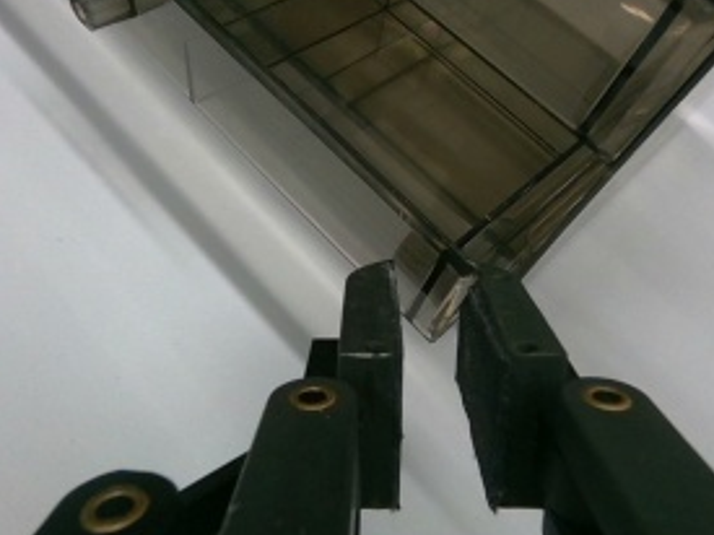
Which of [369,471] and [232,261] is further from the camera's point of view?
[232,261]

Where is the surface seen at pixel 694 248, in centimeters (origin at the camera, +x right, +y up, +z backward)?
(11.4, 0.7, -18.5)

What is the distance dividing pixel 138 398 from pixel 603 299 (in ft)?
0.439

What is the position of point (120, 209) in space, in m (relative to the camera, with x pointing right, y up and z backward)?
(-0.066, 0.016, -0.162)

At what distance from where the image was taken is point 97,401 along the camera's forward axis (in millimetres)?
137

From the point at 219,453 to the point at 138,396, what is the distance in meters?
0.024

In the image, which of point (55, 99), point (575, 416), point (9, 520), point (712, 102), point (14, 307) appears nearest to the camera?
point (575, 416)

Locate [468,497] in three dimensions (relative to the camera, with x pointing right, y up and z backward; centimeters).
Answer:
(2.8, -5.7, -13.7)

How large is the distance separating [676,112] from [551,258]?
95 mm

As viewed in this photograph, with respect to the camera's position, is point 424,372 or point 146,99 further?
point 146,99

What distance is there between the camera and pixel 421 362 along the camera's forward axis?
0.152 meters

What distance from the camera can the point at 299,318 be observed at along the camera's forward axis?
0.154 m

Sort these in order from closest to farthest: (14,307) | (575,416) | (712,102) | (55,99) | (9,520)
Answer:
(575,416)
(9,520)
(14,307)
(55,99)
(712,102)

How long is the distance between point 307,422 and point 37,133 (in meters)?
0.149

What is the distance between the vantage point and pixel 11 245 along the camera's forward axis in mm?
152

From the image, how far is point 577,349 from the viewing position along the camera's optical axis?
0.527 ft

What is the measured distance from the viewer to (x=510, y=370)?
0.070 metres

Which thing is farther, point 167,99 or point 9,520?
point 167,99

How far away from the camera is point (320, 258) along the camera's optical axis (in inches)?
6.41

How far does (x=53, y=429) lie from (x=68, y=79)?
0.110 metres

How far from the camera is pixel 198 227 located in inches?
6.39

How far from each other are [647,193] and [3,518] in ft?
0.678

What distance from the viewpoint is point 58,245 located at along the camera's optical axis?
154 mm
